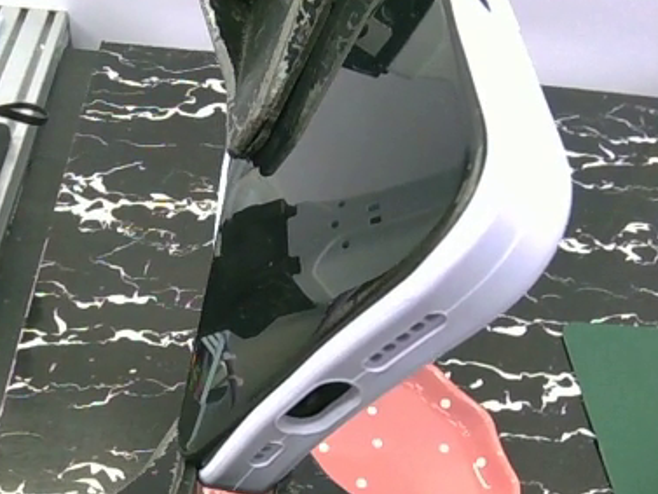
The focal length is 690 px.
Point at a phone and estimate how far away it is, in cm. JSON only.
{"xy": [412, 213], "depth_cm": 8.1}
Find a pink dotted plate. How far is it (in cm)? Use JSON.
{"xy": [419, 458], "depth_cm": 43.7}
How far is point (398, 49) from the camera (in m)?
0.105
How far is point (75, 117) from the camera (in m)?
0.634
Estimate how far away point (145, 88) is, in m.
0.664
